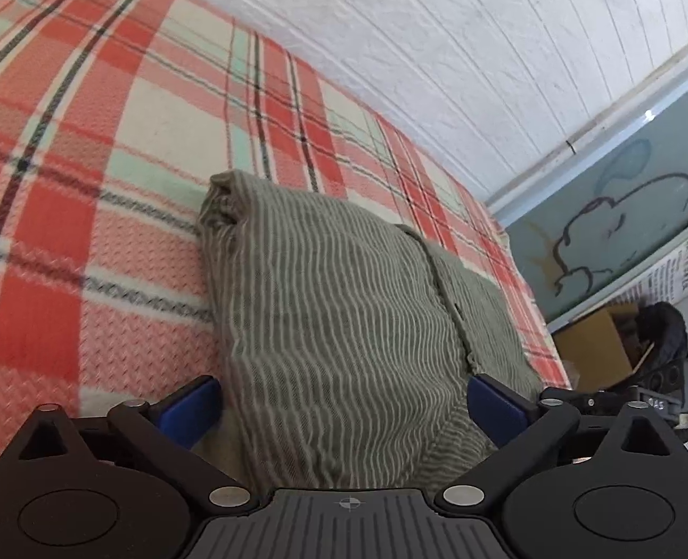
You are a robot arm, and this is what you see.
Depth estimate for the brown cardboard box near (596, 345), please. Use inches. I'd say 58.0 inches.
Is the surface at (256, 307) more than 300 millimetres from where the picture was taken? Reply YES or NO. NO
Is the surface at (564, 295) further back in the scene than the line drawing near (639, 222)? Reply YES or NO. YES
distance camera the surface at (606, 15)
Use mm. It's 494 millimetres away.
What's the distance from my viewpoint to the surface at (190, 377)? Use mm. That's 143 millimetres.
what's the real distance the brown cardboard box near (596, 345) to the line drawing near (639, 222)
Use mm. That's roughly 639 millimetres.
